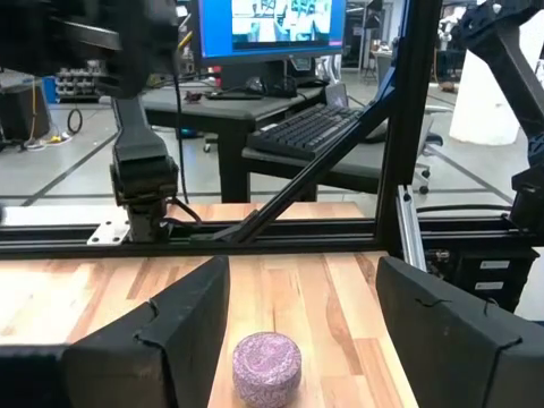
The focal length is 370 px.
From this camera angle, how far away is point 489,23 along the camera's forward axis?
565mm

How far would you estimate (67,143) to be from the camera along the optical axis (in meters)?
3.948

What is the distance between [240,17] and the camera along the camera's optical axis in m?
0.798

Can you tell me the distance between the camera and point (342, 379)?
345mm

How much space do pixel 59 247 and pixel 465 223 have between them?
621 mm

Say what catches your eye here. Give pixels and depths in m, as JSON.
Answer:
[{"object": "patterned puck", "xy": [268, 365], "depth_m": 0.311}]

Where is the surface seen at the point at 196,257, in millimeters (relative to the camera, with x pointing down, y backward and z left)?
(78, -533, 110)

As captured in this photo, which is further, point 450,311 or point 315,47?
point 315,47

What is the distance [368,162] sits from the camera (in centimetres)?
72.5

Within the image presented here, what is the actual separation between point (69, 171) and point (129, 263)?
3156mm

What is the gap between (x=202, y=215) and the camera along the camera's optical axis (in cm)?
64.3

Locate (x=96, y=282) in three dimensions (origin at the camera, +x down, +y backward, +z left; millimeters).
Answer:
(103, -478, 230)

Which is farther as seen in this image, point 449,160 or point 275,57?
point 449,160

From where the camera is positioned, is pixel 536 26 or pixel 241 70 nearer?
pixel 241 70

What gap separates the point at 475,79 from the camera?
338.0 cm

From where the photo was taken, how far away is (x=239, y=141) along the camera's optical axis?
808 millimetres

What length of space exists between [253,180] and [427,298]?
0.797m

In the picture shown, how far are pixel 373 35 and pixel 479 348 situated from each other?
4.972m
